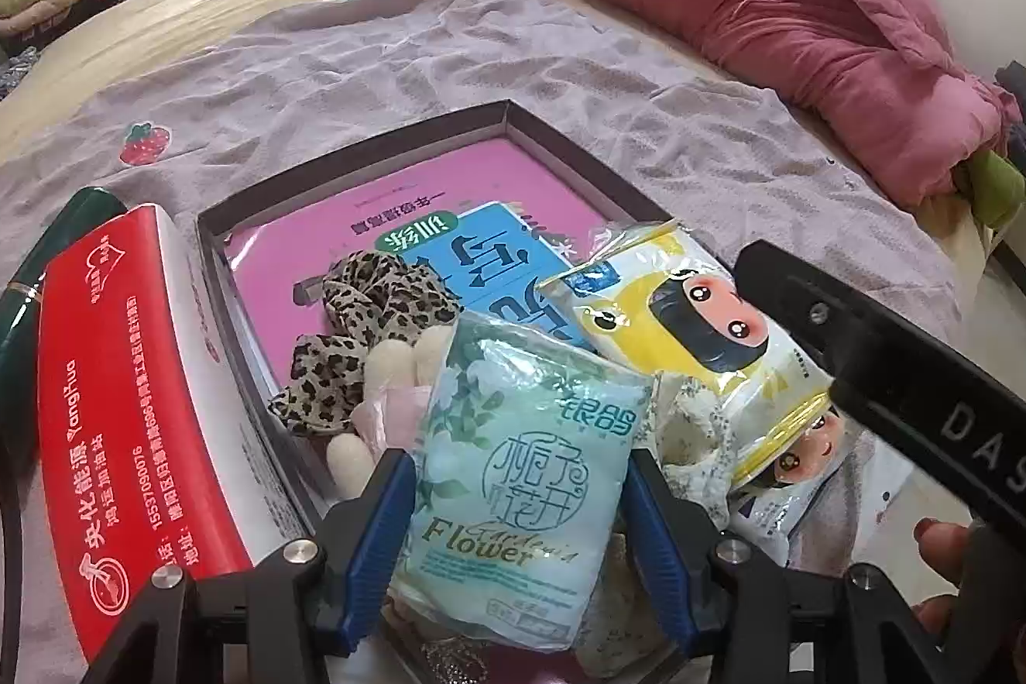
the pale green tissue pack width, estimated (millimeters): 50
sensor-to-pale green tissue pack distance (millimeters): 110
